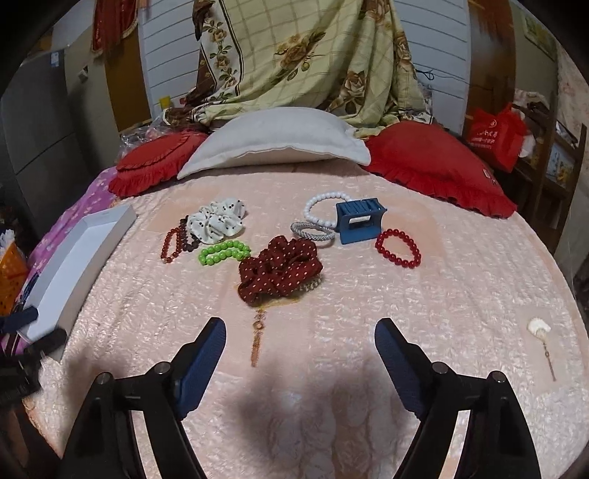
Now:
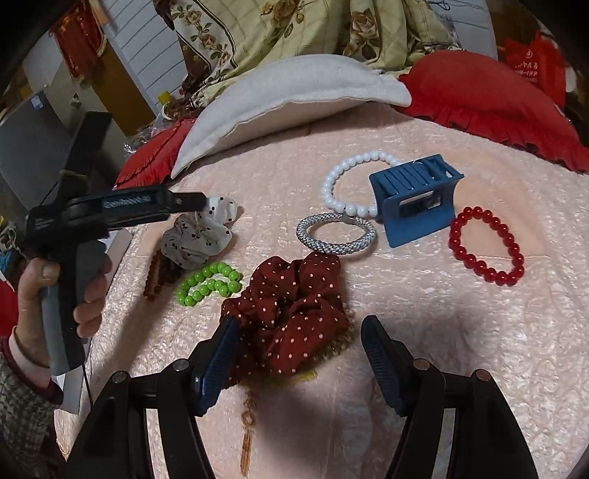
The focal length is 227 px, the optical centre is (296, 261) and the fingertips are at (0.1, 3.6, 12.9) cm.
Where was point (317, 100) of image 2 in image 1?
[308, 150]
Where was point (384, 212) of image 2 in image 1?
[340, 224]
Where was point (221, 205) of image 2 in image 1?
[237, 205]
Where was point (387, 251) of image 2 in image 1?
[340, 245]
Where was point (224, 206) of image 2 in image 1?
[238, 206]
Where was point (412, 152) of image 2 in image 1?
[363, 196]
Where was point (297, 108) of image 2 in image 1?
[294, 152]
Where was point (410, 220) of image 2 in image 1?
[355, 230]
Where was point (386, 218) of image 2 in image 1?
[341, 228]
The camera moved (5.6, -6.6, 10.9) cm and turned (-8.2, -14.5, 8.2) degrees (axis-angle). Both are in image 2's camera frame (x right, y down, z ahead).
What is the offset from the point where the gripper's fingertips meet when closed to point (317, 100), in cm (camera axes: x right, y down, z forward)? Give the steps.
In image 1: (308, 150)
Lens distortion: too large to triangulate
Estimated depth ≈ 23.2 cm
Right of the camera ≈ 2.6 cm
Down from the camera ≈ -20.1 cm
From the fingertips = (right, down, depth) - fingertips = (2.6, -20.1, 23.2) - (0.1, 3.6, 12.9) = (2.5, -23.7, 10.3) cm
Is that point where the fingertips would close? no
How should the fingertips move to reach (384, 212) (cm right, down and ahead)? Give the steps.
In image 1: (340, 224)
Lens distortion: small
Corrected for the turn = (340, 224) rotated by (8.2, 14.5, -8.2) degrees = (398, 174)
Disparity in y = 174 - 212 = -38 px
Pixels from centre = 174 - 261 = -87 px
Depth = (focal length × move down - pixels from centre × move ahead) / disparity = (227 × (-6.6) - (-87) × 10.9) / (-38) = (-1498.2 - (-948.3)) / (-38) = -549.9 / (-38) = 14.5 cm
Right of the camera ≈ 6.0 cm
Down from the camera ≈ -3.3 cm
From the fingertips = (right, down, depth) - fingertips = (6.0, -3.3, 14.5) - (0.1, 3.6, 12.9) = (5.9, -6.9, 1.6) cm
Is that point where the fingertips would close? no
